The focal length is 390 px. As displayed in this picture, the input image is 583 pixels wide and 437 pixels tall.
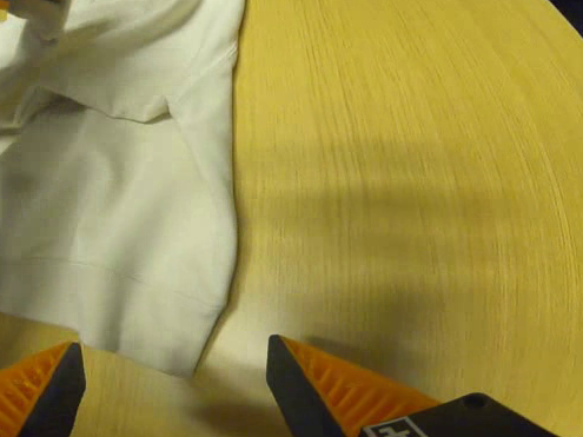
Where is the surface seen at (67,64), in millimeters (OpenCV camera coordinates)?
(-174, -143, 241)

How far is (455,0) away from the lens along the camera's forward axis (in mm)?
304

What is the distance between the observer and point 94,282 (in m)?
0.208

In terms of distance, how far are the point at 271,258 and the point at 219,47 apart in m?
0.192

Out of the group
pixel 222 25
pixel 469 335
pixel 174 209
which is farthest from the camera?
pixel 222 25

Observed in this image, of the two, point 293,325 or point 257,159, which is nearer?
point 293,325

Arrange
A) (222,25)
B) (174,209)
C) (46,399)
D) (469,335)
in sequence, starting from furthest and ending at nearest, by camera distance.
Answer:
(222,25) > (174,209) > (469,335) > (46,399)

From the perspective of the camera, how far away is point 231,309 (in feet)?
0.693

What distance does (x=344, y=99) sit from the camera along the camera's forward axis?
261mm

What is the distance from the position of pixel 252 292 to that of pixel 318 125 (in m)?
0.133

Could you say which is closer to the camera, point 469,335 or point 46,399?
point 46,399

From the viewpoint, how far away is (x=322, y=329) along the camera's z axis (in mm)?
204

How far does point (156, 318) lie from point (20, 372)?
10.8 centimetres

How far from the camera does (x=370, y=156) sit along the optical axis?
242mm

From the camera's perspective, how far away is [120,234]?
8.71 inches

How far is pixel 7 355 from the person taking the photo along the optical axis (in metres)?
0.199

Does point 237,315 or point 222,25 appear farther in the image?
point 222,25

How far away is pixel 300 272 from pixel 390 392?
0.377 ft

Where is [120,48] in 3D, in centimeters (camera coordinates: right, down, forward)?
(-13.8, -16.5, 26.6)

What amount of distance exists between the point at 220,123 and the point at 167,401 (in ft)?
0.678

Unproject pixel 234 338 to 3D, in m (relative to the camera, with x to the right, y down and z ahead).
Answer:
(-0.028, 0.078, 0.204)

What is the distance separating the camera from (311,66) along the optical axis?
27.6cm

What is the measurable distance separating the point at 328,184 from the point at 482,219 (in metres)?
0.105
